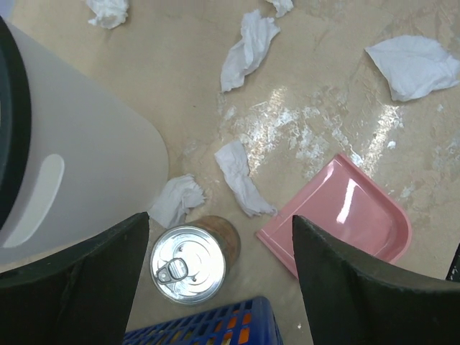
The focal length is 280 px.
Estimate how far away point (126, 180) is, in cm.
26.7
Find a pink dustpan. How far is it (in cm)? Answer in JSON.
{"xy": [341, 199], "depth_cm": 34.3}
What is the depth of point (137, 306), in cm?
37.3
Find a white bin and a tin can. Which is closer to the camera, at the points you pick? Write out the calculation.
White bin: at (96, 168), depth: about 21.3 cm
Tin can: at (194, 255), depth: about 25.9 cm
Comparison: 21.3 < 25.9
Closer to the camera: white bin
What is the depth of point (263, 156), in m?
0.361
